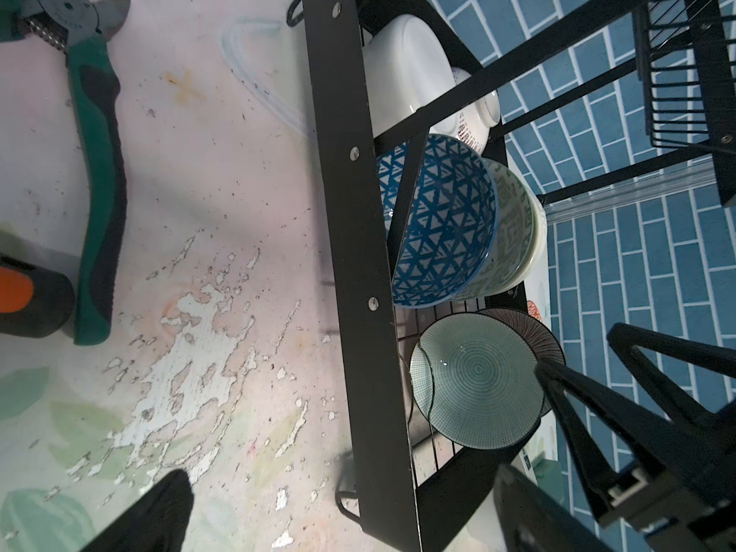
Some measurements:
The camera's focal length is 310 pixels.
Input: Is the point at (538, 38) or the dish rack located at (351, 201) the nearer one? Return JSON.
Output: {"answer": "point at (538, 38)"}
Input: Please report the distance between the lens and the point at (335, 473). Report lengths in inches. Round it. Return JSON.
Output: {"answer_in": 9}
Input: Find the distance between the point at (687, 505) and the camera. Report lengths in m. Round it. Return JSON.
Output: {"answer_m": 0.13}
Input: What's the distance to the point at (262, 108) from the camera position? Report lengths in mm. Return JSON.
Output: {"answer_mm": 236}
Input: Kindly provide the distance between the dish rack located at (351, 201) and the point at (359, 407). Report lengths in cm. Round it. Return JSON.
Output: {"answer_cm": 13}
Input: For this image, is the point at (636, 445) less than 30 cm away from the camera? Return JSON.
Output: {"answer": true}
